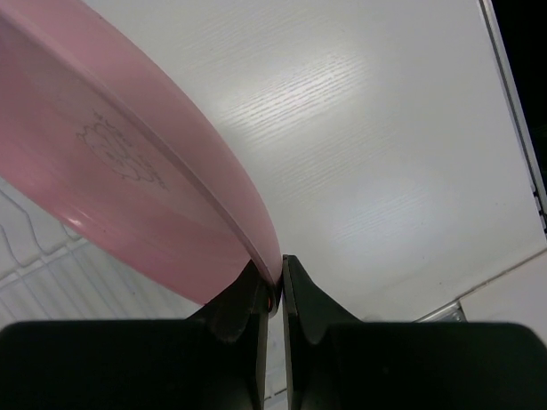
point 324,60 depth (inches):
15.3
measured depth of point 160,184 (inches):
6.7
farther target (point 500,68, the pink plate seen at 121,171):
point 500,68
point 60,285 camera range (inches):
15.7
